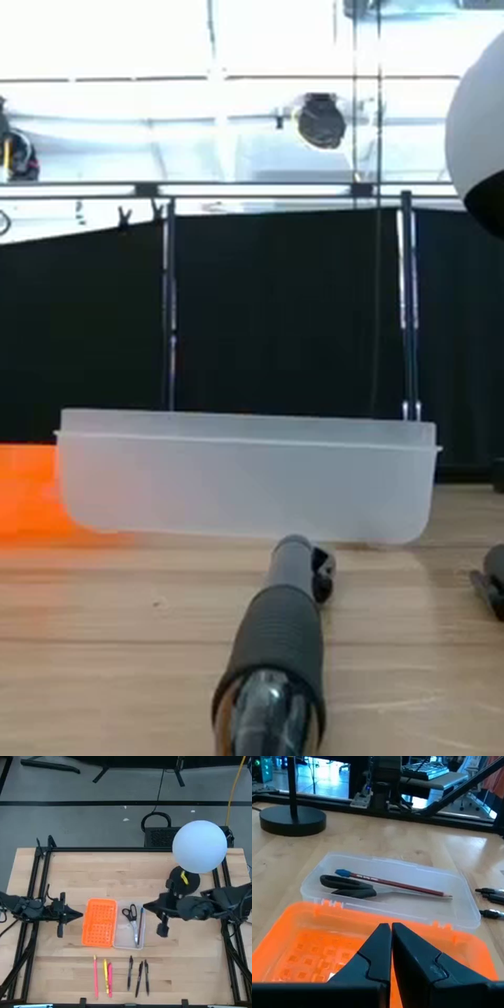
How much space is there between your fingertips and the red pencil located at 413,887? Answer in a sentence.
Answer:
The distance from the fingertips to the red pencil located at 413,887 is 260 mm.
